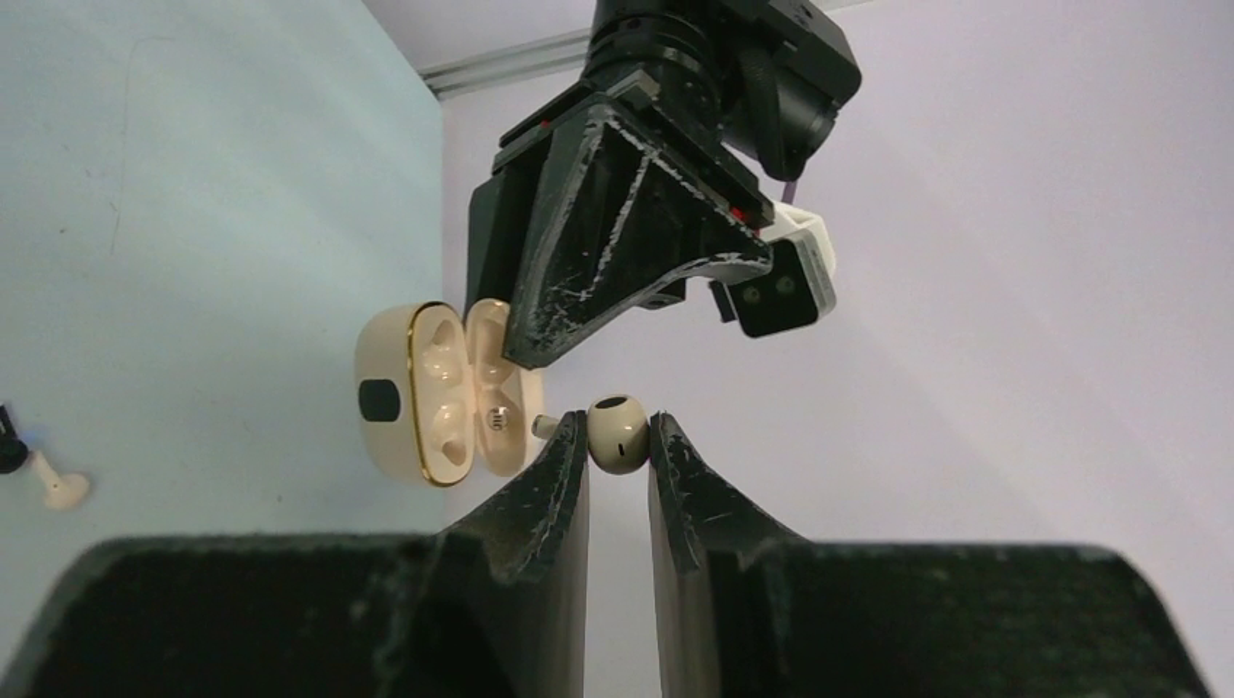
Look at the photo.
How wide should I open the fingers to get around the cream pebble-like charging case?
=> About 0.052 metres
Now find how far the cream pebble-like charging case at <451, 403> is from the cream-white earbud at <619, 432>.
=> About 0.062 metres
If I'm looking through this camera, how far away is the cream-white earbud at <619, 432>?
=> About 0.138 metres
Along the viewing direction, how far away is the cream pebble-like charging case?
=> About 0.178 metres
